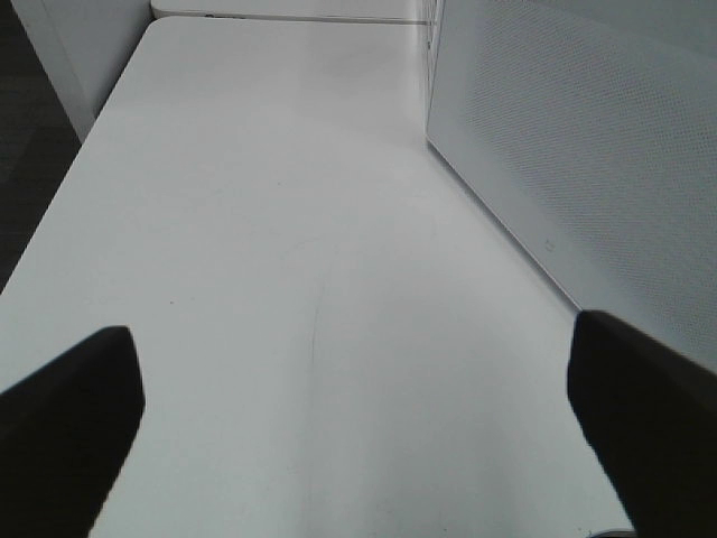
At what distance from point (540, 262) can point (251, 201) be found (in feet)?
0.844

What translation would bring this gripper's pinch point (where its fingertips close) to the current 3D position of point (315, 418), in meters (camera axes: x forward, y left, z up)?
(0.256, 0.028, -0.086)

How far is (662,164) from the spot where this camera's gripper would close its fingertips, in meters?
0.261

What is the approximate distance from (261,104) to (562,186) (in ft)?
1.121

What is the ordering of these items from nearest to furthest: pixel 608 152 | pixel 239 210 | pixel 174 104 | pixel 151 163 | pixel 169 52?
pixel 608 152
pixel 239 210
pixel 151 163
pixel 174 104
pixel 169 52

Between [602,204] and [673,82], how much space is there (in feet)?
0.306

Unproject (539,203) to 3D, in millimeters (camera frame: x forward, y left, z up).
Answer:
(417, -137, 31)

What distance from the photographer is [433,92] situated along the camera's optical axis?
19.79 inches

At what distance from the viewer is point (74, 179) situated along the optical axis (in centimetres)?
52.0

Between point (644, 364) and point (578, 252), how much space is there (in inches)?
12.63

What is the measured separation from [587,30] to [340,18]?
448mm

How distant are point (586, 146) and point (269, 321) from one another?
25.5 cm

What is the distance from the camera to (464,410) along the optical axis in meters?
0.381

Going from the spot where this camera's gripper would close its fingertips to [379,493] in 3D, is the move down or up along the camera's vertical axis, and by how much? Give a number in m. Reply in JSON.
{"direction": "down", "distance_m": 0.124}

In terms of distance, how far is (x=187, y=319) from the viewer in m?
0.424

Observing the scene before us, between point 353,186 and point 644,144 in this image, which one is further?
point 353,186

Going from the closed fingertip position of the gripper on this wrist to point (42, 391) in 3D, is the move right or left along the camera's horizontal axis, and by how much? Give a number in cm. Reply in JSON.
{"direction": "left", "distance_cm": 5.1}

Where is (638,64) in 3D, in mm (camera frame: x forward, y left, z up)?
(298, -151, 96)

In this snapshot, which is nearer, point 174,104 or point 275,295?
point 275,295

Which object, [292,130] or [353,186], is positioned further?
[292,130]

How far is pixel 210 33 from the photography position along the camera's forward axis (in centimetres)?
68.4

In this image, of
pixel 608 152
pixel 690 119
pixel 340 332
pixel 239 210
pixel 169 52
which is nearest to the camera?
pixel 690 119

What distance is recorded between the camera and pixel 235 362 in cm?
40.2

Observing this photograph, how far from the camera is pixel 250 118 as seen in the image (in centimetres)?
58.1

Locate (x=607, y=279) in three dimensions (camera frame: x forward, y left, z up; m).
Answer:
(0.378, -0.171, -0.024)

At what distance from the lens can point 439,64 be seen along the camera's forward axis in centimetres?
47.7

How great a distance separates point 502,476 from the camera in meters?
0.354
